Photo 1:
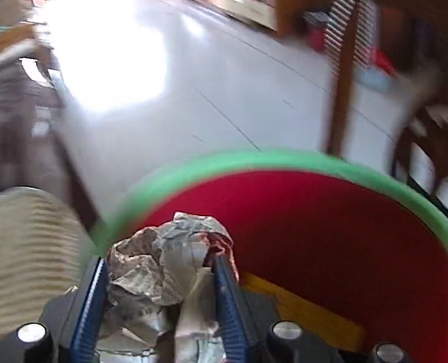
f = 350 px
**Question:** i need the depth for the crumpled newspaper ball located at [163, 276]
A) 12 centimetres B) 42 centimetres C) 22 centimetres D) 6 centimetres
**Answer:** A)

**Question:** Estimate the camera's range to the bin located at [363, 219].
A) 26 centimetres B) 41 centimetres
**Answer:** A)

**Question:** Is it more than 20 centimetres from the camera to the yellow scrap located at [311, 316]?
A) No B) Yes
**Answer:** B)

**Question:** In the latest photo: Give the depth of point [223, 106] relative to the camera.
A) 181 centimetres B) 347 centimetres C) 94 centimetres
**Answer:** A)

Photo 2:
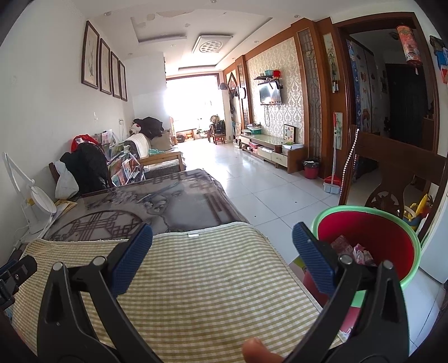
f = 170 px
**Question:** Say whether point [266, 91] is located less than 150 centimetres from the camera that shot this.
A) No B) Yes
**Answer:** A)

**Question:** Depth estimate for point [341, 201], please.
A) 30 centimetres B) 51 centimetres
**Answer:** B)

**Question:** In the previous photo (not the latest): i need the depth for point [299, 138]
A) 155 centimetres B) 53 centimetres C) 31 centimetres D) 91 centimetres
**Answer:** A)

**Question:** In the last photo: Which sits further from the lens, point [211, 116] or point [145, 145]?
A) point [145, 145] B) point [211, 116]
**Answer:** B)

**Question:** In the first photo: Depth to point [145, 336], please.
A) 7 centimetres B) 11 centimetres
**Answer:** B)

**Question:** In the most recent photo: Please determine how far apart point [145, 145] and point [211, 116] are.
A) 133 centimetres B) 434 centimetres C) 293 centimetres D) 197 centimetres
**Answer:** C)

